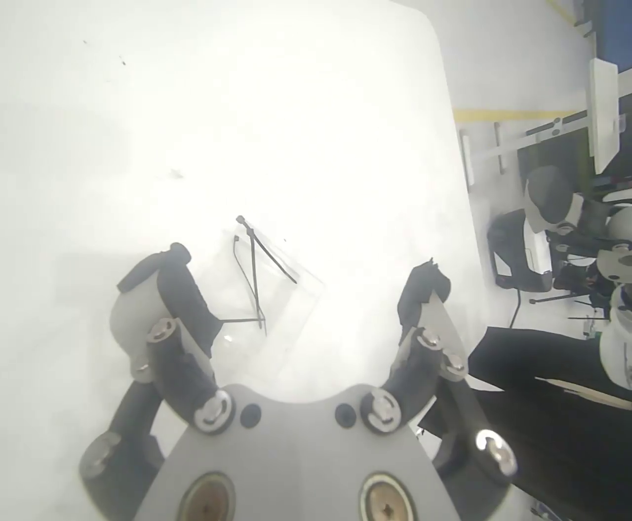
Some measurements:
Farther one, pixel (415, 182) or pixel (317, 241)? pixel (415, 182)
In this image, is pixel (461, 67) over 80 centimetres away from the camera? yep
I want the one farther from the camera, pixel (100, 56) or pixel (510, 269). pixel (510, 269)
What distance separates pixel (83, 258) from the camera? Report lengths in centimeters. Number only. 15
Find the depth of pixel (296, 194). Report lengths in centimeters. Number only. 23
Estimate how far pixel (100, 56) lies from pixel (83, 258) in the physical scene. Report lengths in centimeters. Number only. 14
